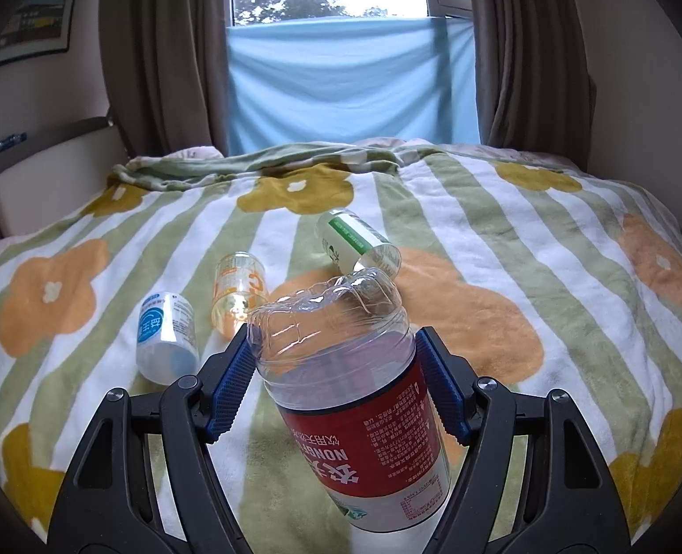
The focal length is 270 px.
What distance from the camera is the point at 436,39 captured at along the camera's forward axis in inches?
29.58

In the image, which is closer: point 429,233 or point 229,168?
point 429,233

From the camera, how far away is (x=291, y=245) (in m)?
0.39

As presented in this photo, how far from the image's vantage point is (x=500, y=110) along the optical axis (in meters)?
0.76

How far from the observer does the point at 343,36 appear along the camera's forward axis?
30.07 inches

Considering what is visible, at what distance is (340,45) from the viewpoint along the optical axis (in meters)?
0.79

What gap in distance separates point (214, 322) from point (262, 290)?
5.8 cm

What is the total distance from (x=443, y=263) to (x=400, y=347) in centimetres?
25.7

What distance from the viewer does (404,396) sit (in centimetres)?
8.6

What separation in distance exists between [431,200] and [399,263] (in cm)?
22.4

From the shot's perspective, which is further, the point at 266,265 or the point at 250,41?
the point at 250,41

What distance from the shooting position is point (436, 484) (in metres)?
0.10

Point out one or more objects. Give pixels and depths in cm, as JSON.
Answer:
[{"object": "red label", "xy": [361, 413], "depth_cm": 8.0}, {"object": "flowered striped blanket", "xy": [537, 263], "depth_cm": 30.1}]

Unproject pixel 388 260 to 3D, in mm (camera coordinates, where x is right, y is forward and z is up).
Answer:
(50, 282, 17)

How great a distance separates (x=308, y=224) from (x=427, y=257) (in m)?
0.20

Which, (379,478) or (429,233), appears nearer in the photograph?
(379,478)

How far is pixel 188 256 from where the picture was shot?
378mm

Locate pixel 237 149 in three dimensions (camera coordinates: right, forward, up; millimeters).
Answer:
(-458, 1041, 557)
